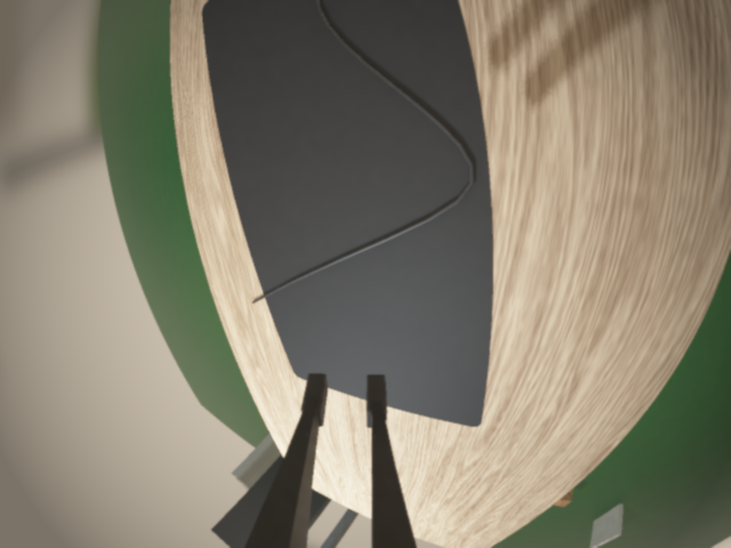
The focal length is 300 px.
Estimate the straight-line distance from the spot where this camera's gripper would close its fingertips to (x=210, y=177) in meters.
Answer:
0.307

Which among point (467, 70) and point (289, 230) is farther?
point (289, 230)

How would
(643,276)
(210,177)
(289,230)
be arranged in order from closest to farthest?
(643,276) < (289,230) < (210,177)

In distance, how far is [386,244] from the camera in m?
0.237

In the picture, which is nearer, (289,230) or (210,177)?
(289,230)

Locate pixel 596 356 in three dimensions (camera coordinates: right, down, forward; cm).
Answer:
(18.5, 6.6, 18.0)

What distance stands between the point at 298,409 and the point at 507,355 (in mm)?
376

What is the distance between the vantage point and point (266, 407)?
0.545m

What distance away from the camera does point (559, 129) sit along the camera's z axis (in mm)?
138

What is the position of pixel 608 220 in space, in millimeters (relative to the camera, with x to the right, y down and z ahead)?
(155, -34, 143)

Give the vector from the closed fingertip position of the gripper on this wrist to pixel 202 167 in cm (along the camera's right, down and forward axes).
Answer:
(-19.5, -18.8, 17.8)

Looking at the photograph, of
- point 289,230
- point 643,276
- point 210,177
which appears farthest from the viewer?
point 210,177

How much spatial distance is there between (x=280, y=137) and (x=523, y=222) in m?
0.213

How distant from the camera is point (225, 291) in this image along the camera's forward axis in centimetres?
41.1

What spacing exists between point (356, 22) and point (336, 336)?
0.980ft

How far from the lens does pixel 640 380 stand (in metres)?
0.163

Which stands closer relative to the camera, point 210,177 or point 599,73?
point 599,73

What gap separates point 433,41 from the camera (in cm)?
14.8

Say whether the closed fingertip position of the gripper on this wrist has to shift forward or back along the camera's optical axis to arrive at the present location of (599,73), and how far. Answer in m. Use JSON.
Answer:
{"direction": "back", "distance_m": 0.031}

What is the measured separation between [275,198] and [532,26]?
0.851 ft

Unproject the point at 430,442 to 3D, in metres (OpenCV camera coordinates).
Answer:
(0.082, 0.214, 0.329)

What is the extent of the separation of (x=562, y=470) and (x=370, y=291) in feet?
1.048

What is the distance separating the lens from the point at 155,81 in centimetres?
154.2

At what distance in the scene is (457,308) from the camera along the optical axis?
0.229 m

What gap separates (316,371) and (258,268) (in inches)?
6.05

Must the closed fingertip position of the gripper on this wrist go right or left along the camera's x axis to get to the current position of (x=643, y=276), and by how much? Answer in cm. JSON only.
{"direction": "right", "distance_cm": 20.1}

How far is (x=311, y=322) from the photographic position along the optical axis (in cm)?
33.1
